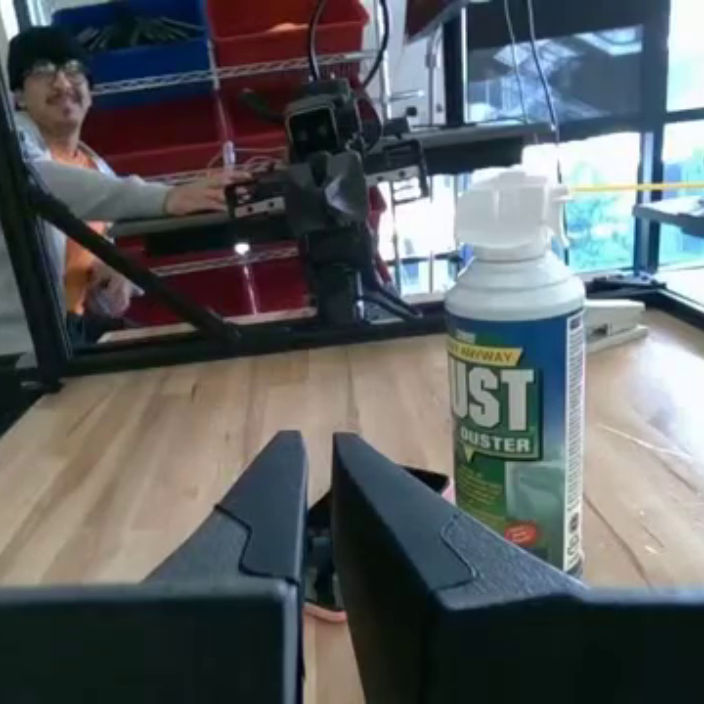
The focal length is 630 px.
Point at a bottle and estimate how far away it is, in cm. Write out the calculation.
Position in the image: (515, 302)
Opposite edges: (450, 370), (583, 370)
Size in pixels = 583 - 450 = 133 px
True size: about 6.2 cm
Depth = focal length * true size / size in pixels = 630 * 6.2 / 133 = 29.4 cm
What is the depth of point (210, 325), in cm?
77.5
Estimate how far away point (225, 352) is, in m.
0.78
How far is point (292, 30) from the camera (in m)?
2.34
